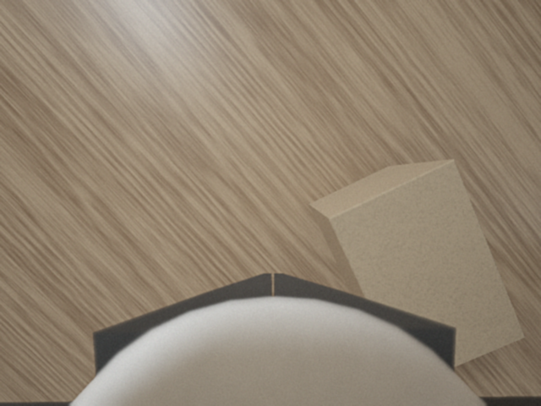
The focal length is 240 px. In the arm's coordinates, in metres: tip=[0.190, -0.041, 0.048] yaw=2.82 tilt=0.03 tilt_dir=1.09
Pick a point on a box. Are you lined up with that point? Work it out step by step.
Box: pixel (420, 252)
Going straight down, the gripper lands at: (272, 236)
Error right in the picture ≈ 0.082 m
Error up in the picture ≈ 0.007 m (measured parallel to the ground, though from here the point appears below the landing spot)
Picture right, in the arm's axes = (cos(yaw), sin(yaw)) = (cos(2.82), sin(2.82)) = (-0.949, 0.316)
Picture up, in the arm's axes = (-sin(yaw), cos(yaw)) = (-0.316, -0.949)
Move = error right × picture right + error up × picture up = 0.082 × (-0.949, 0.316) + 0.007 × (-0.316, -0.949) = (-0.080, 0.019) m
New position = tip + move = (0.190, -0.041) + (-0.080, 0.019) = (0.110, -0.022) m
Distance to move = √((-0.080)² + 0.019²) = 0.082 m
Lined up (within 0.02 m)? 0.082 ≥ 0.02, so no
